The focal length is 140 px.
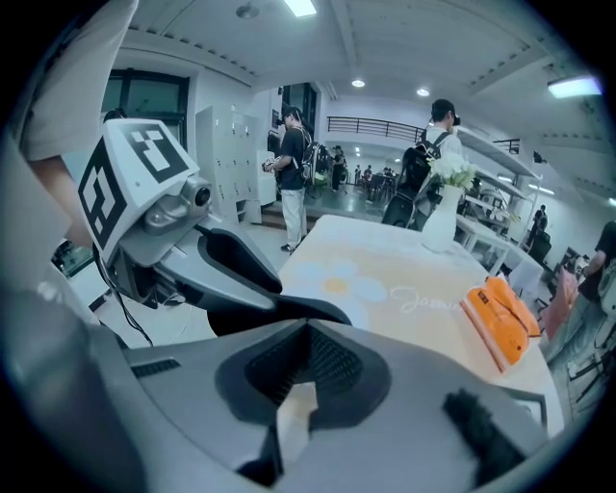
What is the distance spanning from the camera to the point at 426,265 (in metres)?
0.310

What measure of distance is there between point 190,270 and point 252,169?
2563 mm

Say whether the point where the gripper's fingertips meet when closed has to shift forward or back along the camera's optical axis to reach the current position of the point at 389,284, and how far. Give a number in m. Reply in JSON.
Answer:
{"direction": "forward", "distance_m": 0.145}

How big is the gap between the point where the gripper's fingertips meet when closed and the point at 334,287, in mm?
145

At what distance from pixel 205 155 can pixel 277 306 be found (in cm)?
224.8

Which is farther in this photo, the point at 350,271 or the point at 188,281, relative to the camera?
the point at 350,271

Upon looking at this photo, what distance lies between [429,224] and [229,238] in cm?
52.4

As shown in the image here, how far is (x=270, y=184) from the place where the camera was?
2.651 metres

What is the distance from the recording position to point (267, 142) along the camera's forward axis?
2.247 m

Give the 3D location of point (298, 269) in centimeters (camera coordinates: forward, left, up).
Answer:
(28.2, 2.3, -4.4)

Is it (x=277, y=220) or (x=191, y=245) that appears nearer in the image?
(x=191, y=245)

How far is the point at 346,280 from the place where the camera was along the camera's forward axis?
0.258 m

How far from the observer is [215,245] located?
5.31 inches

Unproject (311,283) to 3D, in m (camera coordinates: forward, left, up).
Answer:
(0.248, -0.002, -0.064)

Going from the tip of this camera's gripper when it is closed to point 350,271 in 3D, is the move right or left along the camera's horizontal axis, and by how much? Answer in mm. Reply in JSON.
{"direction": "right", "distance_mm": 88}

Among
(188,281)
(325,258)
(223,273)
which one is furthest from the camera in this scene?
(325,258)

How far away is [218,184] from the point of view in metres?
1.611

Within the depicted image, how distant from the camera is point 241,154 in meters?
1.814

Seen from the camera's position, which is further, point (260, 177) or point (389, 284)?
point (260, 177)

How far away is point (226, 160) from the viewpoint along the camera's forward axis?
162.4 cm

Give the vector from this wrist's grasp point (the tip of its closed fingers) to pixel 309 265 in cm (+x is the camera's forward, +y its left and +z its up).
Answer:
(18.8, -0.5, 1.5)

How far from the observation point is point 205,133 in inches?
51.66

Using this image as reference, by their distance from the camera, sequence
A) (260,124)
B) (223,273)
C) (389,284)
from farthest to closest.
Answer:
1. (260,124)
2. (389,284)
3. (223,273)

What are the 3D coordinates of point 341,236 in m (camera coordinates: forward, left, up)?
(0.423, -0.091, 0.030)

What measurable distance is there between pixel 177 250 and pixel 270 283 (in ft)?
0.304

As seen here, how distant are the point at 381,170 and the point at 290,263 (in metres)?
4.779

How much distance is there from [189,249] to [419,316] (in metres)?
0.302
